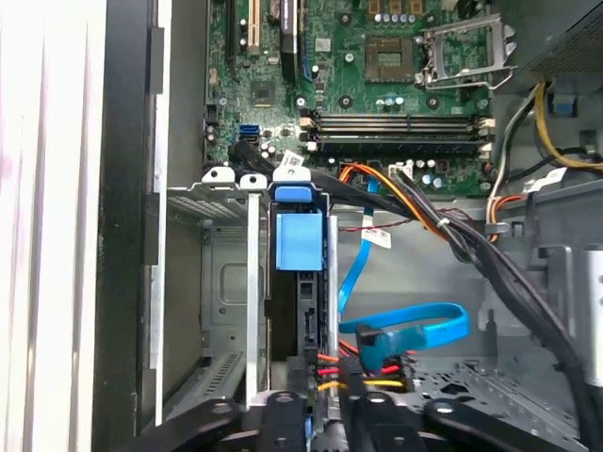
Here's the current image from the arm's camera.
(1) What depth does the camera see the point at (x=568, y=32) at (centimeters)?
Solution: 24.1
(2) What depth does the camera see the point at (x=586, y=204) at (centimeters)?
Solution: 21.1
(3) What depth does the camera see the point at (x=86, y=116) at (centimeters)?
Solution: 34.0
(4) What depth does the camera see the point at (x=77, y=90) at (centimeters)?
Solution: 34.2
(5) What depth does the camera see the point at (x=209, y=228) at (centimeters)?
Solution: 32.7
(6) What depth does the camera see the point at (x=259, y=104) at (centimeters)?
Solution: 32.0
